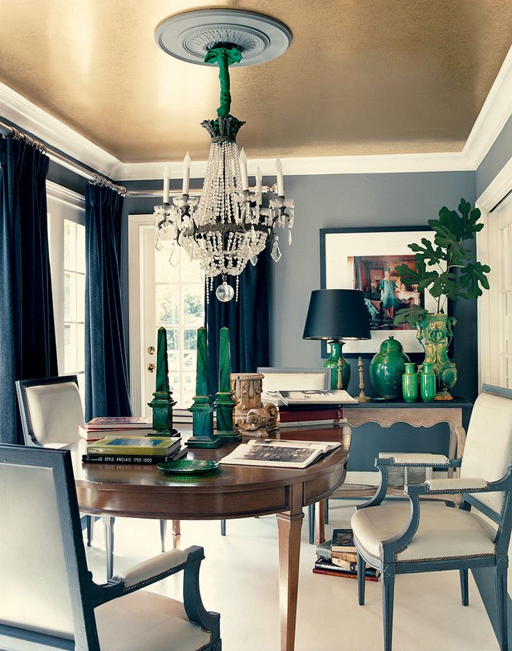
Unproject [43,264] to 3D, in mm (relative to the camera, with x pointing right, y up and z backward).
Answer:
(-1235, 356, -3639)

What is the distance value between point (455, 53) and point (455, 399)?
7.27 ft

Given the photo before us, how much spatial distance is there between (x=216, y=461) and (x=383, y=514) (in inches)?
36.7

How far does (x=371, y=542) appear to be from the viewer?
7.66ft

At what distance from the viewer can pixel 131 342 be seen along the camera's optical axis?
514 centimetres

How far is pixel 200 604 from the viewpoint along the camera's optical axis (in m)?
1.60

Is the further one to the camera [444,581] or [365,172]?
[365,172]

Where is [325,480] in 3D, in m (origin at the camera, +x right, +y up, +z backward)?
(0.21, -0.48, -1.94)

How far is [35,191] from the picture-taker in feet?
11.8

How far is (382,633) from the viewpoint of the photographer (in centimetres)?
252

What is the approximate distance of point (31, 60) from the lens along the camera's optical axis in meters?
3.01

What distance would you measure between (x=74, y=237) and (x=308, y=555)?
106 inches

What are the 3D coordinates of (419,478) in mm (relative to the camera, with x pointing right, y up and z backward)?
(1129, -1059, -4336)

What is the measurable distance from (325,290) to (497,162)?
4.39ft

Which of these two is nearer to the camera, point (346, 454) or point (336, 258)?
point (346, 454)

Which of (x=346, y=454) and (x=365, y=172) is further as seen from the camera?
(x=365, y=172)

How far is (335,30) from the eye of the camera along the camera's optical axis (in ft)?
8.86

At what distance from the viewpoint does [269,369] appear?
4059mm

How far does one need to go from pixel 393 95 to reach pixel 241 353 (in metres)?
2.17

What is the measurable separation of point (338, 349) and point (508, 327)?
113 centimetres

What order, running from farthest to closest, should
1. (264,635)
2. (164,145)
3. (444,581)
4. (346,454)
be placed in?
(164,145), (444,581), (264,635), (346,454)

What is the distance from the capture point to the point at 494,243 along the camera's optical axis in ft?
14.4

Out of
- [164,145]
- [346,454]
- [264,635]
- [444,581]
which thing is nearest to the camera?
[346,454]
